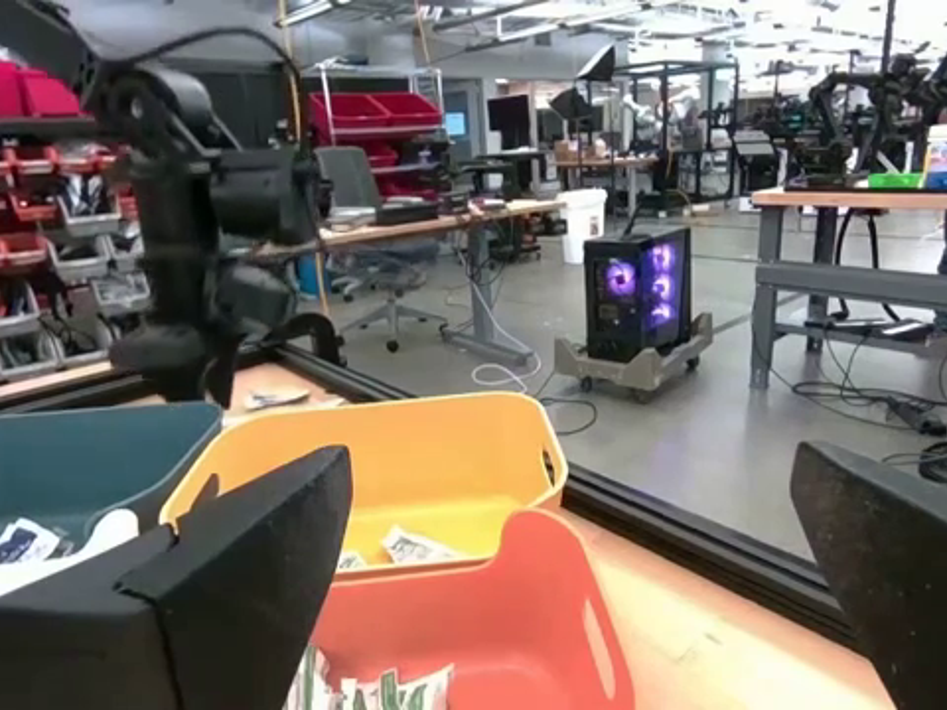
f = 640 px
In the direction the gripper is pointing, how far off is the yellow bin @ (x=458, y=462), in mm? Leave out the unit. -> 294
How far to the side of the end effector does the yellow bin lie, in mm? -> left: 45
